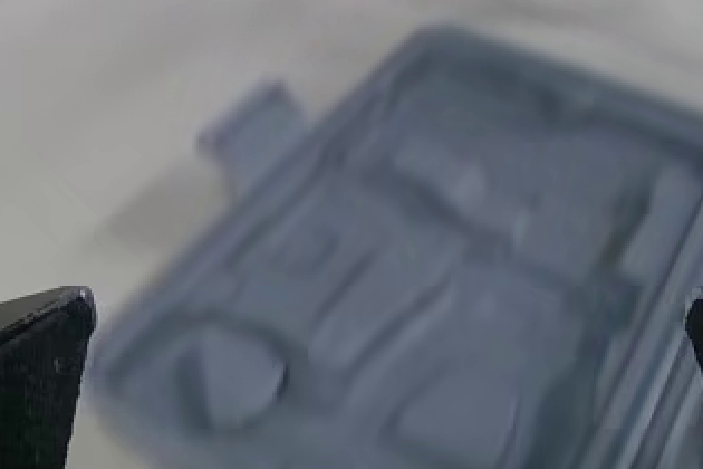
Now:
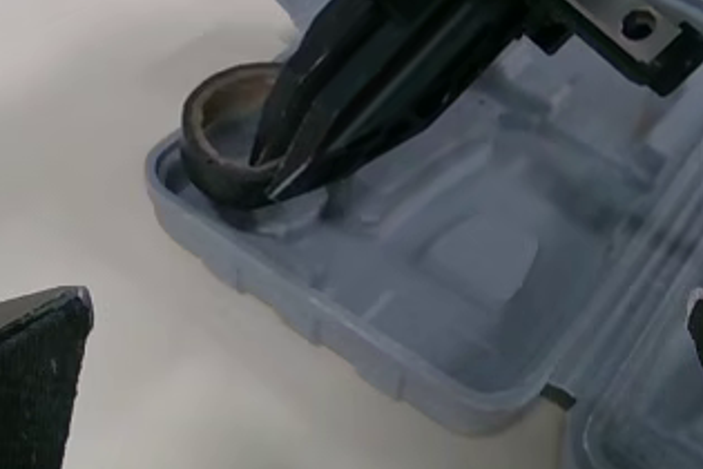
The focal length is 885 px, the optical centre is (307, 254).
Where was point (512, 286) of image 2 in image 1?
[494, 456]
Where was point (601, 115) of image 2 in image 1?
[568, 240]
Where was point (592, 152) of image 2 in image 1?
[563, 285]
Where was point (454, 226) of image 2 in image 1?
[424, 391]
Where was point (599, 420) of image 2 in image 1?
out of view
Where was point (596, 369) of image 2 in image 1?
out of view
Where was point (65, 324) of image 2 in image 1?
on the gripper
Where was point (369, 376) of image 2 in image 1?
out of view
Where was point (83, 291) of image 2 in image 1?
on the gripper
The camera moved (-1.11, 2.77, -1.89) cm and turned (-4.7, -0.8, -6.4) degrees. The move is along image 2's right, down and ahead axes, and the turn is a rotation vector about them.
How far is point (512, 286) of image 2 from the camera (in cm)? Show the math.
Same point in image 1: (494, 456)
Lens distortion: small
Corrected for the turn = (494, 456) rotated by (4.7, 0.8, 6.4) degrees = (484, 401)
Shift in y = 401 − 286 = 115 px
Pixels from centre = 401 − 254 = 147 px
Depth = (focal length × move down − pixels from centre × move ahead) / shift = (885 × 2.77 − 147 × (-1.89)) / 115 = (2451.45 − (-277.83)) / 115 = 2729.28 / 115 = 23.7 cm
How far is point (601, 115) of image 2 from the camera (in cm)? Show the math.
Same point in image 1: (568, 240)
Lens distortion: small
Corrected for the turn = (568, 240) rotated by (4.7, 0.8, 6.4) degrees = (586, 197)
Shift in y = 197 − 115 = 82 px
Pixels from centre = 197 − 254 = -57 px
Depth = (focal length × move down − pixels from centre × move ahead) / shift = (885 × 2.77 − (-57) × (-1.89)) / 82 = (2451.45 − 107.73) / 82 = 2343.72 / 82 = 28.6 cm
